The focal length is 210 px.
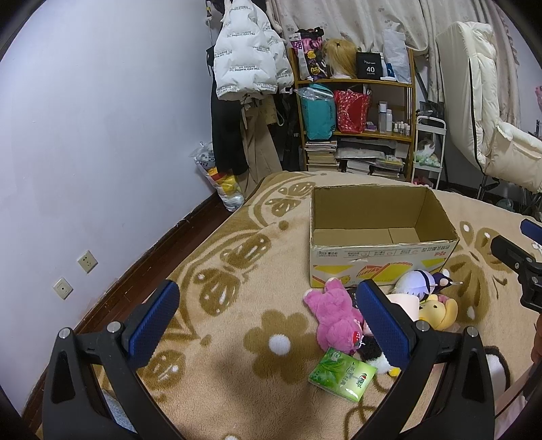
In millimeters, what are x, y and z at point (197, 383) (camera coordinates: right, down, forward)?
(-100, 232, 218)

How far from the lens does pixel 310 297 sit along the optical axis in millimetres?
287

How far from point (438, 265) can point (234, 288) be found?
14.56 inches

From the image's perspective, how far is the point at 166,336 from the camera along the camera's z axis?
298mm

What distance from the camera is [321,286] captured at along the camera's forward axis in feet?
1.085

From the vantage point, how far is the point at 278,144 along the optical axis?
49.84 inches

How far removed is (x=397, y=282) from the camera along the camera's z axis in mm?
272

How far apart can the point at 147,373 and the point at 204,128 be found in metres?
1.319

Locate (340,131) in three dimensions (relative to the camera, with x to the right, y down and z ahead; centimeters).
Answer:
(41.9, -51.8, 108.7)

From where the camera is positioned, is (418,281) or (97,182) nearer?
(418,281)

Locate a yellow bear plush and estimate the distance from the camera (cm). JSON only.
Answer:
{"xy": [437, 310], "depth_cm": 20.1}

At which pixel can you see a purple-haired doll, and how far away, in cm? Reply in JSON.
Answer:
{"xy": [418, 281], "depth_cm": 23.8}

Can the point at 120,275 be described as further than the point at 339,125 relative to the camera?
No

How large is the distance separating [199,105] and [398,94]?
1.282 m

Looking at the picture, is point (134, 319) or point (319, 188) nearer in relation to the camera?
point (134, 319)

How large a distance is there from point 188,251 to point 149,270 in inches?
10.79

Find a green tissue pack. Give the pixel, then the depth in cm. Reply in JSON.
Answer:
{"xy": [342, 374], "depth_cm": 19.2}

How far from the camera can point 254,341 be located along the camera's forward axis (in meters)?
0.272

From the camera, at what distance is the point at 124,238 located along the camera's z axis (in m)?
0.912

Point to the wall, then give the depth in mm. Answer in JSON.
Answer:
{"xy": [102, 135], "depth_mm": 681}

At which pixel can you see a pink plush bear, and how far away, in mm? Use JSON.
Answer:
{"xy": [334, 313], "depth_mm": 250}

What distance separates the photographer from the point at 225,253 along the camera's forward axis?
44.8cm
